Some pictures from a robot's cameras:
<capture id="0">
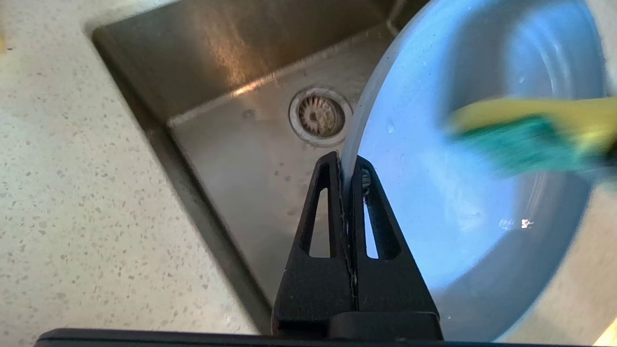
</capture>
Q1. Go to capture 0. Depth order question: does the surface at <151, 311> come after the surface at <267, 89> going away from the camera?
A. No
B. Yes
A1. A

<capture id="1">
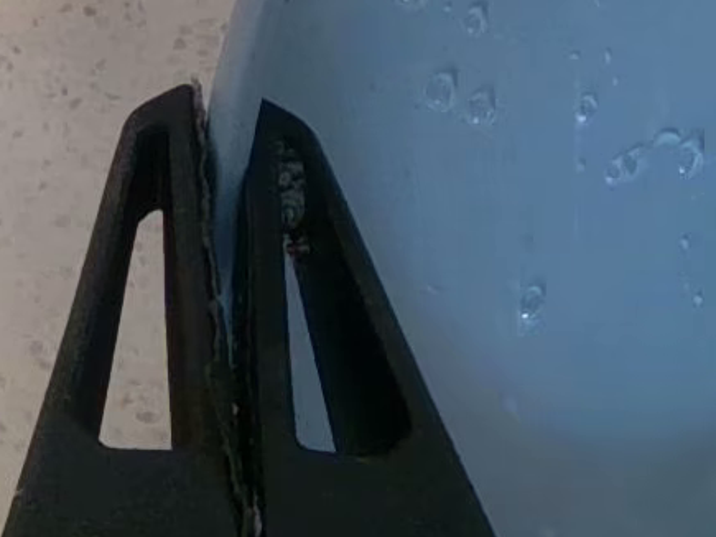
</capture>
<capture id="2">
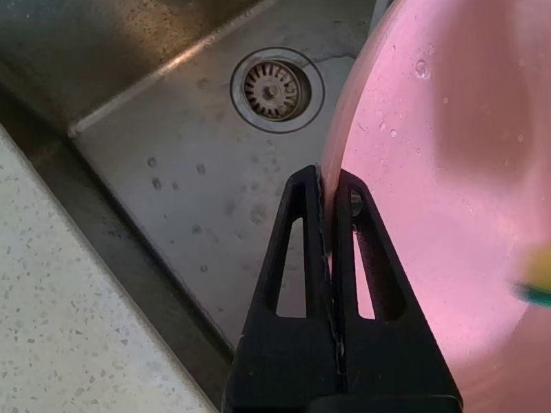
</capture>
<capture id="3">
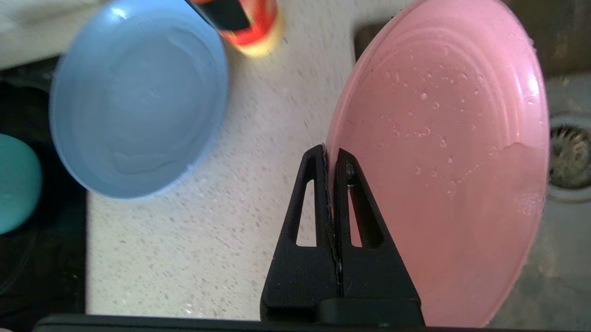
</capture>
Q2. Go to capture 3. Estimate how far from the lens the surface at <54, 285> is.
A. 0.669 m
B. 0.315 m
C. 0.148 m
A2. B

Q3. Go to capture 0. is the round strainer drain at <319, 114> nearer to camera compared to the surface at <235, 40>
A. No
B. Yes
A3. A

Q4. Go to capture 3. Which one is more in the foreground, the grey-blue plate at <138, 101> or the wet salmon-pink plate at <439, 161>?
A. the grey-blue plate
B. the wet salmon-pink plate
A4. B

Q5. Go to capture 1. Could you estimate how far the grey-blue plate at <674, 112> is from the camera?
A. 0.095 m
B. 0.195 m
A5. B

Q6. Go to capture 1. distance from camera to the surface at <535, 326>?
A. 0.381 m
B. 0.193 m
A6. B

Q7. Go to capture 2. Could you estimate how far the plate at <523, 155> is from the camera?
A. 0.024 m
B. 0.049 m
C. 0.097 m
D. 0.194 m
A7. D

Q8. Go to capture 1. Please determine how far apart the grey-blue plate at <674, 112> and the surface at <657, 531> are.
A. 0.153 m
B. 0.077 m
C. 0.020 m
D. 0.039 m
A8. B

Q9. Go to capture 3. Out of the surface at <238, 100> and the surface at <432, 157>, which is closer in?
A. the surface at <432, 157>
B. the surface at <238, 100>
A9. A

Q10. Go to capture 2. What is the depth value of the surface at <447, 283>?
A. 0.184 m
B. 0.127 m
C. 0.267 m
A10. A

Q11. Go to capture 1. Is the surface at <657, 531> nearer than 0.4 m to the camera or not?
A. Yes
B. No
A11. A

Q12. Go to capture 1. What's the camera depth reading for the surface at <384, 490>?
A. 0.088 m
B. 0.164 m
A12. A

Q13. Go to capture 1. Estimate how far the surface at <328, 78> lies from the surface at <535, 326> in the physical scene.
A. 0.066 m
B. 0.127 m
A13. A

